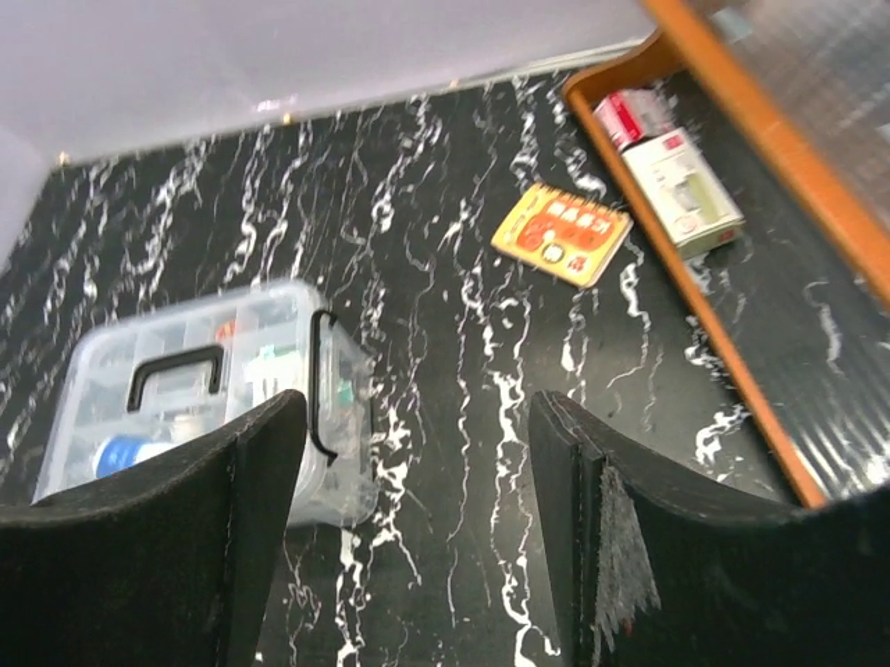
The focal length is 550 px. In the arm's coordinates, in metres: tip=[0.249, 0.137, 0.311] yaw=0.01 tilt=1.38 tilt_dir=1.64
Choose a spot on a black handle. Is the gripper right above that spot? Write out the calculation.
Black handle: pixel (212, 353)
Where the gripper would land: (552, 543)
Error right in the picture ≈ -0.216 m
Error up in the picture ≈ 0.124 m
Picture right, in the arm's axes = (cos(yaw), sin(yaw)) = (cos(0.01), sin(0.01)) = (1.000, 0.010)
Picture up, in the arm's axes = (-sin(yaw), cos(yaw)) = (-0.010, 1.000)
Move = error right * picture right + error up * picture up = -0.216 * (1.000, 0.010) + 0.124 * (-0.010, 1.000) = (-0.217, 0.122) m
Goal = tip + move = (0.249, 0.137) + (-0.217, 0.122) = (0.032, 0.259) m
Length of the move = sqrt((-0.217)^2 + 0.122^2) = 0.249 m
Lined up (within 0.02 m)? 0.249 >= 0.02, so no
